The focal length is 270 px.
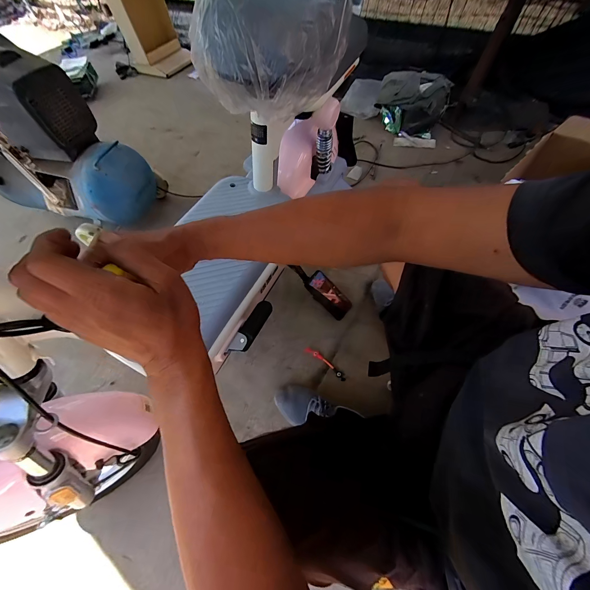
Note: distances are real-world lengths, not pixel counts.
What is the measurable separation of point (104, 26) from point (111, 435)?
8.879 feet

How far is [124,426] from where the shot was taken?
1.625ft

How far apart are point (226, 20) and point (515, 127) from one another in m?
1.346

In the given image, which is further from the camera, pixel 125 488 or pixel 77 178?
pixel 77 178

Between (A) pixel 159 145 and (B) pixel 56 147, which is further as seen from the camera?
(A) pixel 159 145

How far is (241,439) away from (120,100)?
1.932 meters

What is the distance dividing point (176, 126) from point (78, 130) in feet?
2.409

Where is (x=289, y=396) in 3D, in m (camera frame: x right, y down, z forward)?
(-0.014, 0.266, 0.701)

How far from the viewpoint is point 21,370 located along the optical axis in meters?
0.318

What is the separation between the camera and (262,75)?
16.37 inches

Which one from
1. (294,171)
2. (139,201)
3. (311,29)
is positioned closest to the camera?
(311,29)

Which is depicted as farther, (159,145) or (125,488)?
(159,145)

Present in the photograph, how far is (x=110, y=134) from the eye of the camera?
1.530 metres

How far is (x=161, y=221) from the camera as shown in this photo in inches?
52.40

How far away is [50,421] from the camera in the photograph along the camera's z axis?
0.336 meters

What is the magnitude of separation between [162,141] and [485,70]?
5.079 ft

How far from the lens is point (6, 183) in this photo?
95.8 centimetres

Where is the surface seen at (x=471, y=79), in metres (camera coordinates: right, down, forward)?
(0.762, -0.930, 1.153)

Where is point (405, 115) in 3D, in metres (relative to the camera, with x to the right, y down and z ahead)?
(0.493, -0.806, 1.198)

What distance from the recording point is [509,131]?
115.9 centimetres

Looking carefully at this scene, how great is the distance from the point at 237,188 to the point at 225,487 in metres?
0.675

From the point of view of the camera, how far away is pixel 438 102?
1.144 m

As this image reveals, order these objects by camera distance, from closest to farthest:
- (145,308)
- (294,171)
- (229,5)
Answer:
(145,308) < (229,5) < (294,171)
